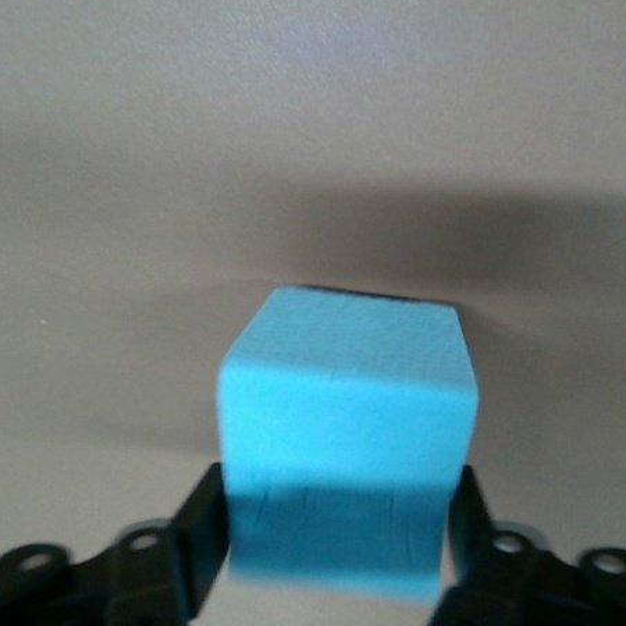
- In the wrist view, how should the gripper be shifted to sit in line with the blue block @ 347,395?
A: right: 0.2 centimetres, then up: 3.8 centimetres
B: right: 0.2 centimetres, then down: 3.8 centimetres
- A
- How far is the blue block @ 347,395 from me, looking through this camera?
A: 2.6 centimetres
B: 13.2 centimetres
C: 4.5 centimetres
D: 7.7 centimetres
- B
